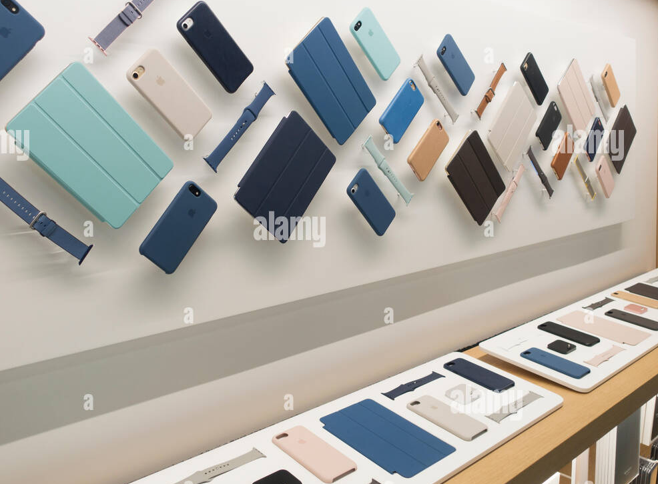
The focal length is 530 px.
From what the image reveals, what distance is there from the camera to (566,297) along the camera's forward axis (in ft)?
6.70

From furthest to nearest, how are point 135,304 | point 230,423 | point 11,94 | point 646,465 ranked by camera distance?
point 646,465
point 230,423
point 135,304
point 11,94

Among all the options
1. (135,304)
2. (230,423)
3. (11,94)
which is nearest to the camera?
(11,94)

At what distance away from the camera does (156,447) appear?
3.34 feet

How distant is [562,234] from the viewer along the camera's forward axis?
1.87 meters

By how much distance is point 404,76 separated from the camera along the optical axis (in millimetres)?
1326

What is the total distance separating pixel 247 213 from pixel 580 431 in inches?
33.6

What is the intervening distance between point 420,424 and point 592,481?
0.81 metres

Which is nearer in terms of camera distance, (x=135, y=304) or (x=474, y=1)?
(x=135, y=304)

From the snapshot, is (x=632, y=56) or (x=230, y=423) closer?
(x=230, y=423)

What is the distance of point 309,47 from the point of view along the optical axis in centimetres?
110

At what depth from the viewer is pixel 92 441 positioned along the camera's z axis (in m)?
0.93

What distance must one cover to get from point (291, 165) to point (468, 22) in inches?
27.6

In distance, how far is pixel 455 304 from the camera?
1.59 meters

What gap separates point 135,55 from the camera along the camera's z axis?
2.99 ft

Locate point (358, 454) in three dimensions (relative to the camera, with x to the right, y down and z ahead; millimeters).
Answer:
(56, 416, 1029)

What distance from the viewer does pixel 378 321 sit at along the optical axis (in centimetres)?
138

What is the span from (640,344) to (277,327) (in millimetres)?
1067

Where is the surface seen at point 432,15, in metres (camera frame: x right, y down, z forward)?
(0.25, -0.56, 1.35)

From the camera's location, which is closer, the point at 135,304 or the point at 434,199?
the point at 135,304

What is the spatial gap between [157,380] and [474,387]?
758 millimetres

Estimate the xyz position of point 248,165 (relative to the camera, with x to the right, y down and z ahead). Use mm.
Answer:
(-164, -155, 1074)

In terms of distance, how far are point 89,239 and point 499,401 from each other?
0.96 m
